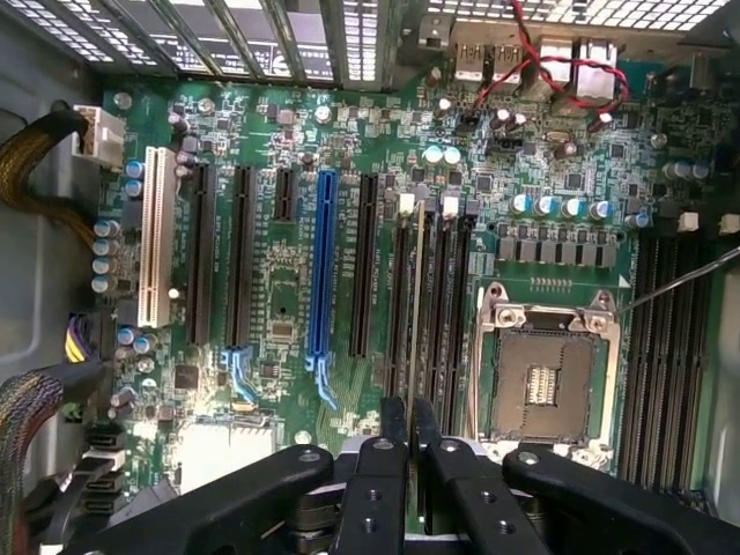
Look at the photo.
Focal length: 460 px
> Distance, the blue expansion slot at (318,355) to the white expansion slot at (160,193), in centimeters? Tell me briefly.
Somewhere around 10.6 cm.
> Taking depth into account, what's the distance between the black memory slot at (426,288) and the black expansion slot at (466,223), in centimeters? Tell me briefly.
Around 3.7 cm.
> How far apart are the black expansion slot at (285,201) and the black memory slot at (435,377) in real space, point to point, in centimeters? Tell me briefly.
Approximately 11.4 cm.
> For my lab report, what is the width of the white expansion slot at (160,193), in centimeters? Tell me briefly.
It's about 1.4 cm across.
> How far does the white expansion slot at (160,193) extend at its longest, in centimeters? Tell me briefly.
I'd put the white expansion slot at (160,193) at 8.3 cm.
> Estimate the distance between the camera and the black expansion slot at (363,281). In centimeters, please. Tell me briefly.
22.3 cm.
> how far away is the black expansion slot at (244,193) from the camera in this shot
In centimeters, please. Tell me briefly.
It's 21.6 cm away.
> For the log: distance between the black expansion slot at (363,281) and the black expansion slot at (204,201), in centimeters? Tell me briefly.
That's roughly 8.5 cm.
